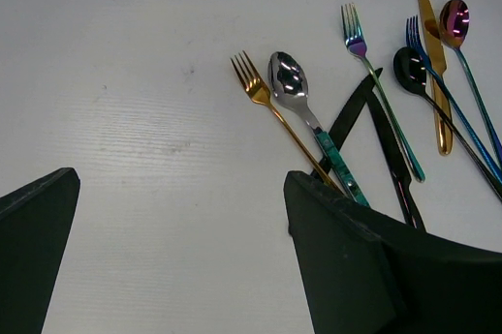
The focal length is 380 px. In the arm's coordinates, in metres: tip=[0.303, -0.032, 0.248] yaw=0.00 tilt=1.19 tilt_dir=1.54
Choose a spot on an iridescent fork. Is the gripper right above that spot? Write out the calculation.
Iridescent fork: pixel (356, 32)
Spot straight below the gripper: (173, 224)
Error right in the image ≈ 0.202 m
Error up in the image ≈ 0.214 m
Image right, in the arm's axes = (cos(yaw), sin(yaw)) = (cos(0.00), sin(0.00)) = (1.000, 0.000)
Image up, in the arm's axes = (-sin(yaw), cos(yaw)) = (0.000, 1.000)
Move = error right × image right + error up × image up = 0.202 × (1.000, 0.000) + 0.214 × (0.000, 1.000) = (0.202, 0.214) m
Target = tip + move = (0.303, -0.032) + (0.202, 0.214) = (0.505, 0.182) m
Distance to move = √(0.202² + 0.214²) = 0.294 m
Lined up (within 0.02 m)? 0.294 ≥ 0.02, so no
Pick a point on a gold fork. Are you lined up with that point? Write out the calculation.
Gold fork: pixel (260, 93)
Spot straight below the gripper: (173, 224)
Error right in the image ≈ 0.089 m
Error up in the image ≈ 0.138 m
Image right, in the arm's axes = (cos(yaw), sin(yaw)) = (cos(0.00), sin(0.00)) = (1.000, 0.000)
Image up, in the arm's axes = (-sin(yaw), cos(yaw)) = (0.000, 1.000)
Move = error right × image right + error up × image up = 0.089 × (1.000, 0.000) + 0.138 × (0.000, 1.000) = (0.089, 0.138) m
Target = tip + move = (0.303, -0.032) + (0.089, 0.138) = (0.392, 0.106) m
Distance to move = √(0.089² + 0.138²) = 0.164 m
Lined up (within 0.02 m)? 0.164 ≥ 0.02, so no
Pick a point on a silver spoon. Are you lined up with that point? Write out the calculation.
Silver spoon: pixel (287, 76)
Spot straight below the gripper: (173, 224)
Error right in the image ≈ 0.114 m
Error up in the image ≈ 0.149 m
Image right, in the arm's axes = (cos(yaw), sin(yaw)) = (cos(0.00), sin(0.00)) = (1.000, 0.000)
Image up, in the arm's axes = (-sin(yaw), cos(yaw)) = (0.000, 1.000)
Move = error right × image right + error up × image up = 0.114 × (1.000, 0.000) + 0.149 × (0.000, 1.000) = (0.114, 0.149) m
Target = tip + move = (0.303, -0.032) + (0.114, 0.149) = (0.417, 0.117) m
Distance to move = √(0.114² + 0.149²) = 0.188 m
Lined up (within 0.02 m)? 0.188 ≥ 0.02, so no
